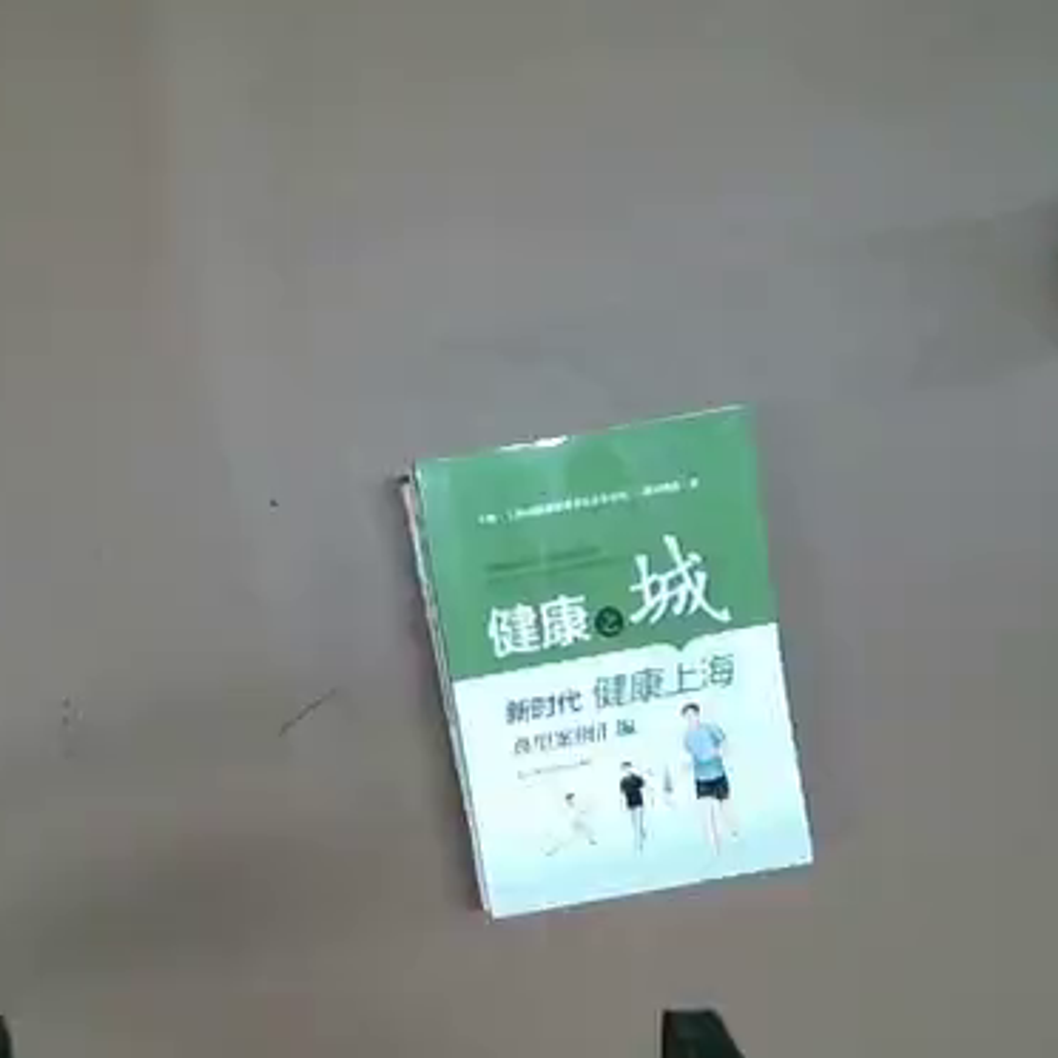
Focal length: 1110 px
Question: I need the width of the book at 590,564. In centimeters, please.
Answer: 17.6

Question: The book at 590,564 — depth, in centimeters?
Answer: 56.3

